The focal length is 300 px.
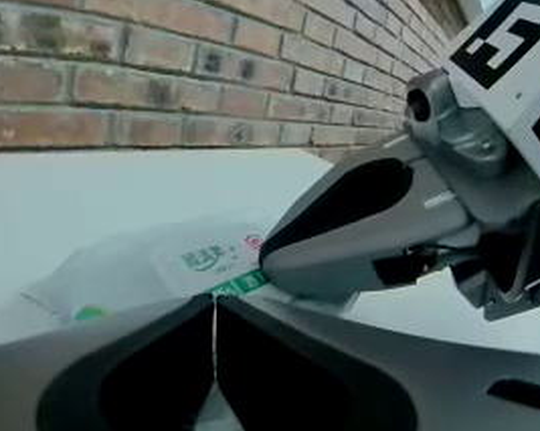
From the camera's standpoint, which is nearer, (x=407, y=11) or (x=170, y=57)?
(x=170, y=57)

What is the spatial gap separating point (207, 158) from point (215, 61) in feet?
0.534

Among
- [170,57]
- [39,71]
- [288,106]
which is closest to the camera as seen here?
[39,71]

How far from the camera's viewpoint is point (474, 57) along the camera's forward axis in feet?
0.402

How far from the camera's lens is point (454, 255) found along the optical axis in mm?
137

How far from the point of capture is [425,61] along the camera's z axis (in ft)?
3.702

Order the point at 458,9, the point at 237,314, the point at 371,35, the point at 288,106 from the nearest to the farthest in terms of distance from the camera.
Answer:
the point at 237,314, the point at 288,106, the point at 371,35, the point at 458,9

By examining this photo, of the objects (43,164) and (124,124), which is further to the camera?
(124,124)

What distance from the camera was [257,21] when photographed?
1.524 feet

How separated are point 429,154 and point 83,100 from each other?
38.8 centimetres

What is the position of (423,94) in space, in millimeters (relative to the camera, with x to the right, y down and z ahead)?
(79, -57, 141)

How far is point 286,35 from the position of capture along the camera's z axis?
529mm

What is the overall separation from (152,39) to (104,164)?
189 mm

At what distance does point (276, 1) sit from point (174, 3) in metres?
0.214

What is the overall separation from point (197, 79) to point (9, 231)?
0.352 metres

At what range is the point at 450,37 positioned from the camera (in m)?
1.269

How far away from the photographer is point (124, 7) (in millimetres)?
301

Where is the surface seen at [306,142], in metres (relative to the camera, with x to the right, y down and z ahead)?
(0.093, -0.178, 0.745)

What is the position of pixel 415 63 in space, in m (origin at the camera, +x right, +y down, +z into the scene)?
(0.584, -0.558, 1.057)

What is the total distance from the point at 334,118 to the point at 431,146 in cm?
68.1

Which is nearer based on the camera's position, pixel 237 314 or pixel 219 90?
pixel 237 314

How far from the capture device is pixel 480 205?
0.114 meters

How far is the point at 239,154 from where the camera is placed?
56.5cm
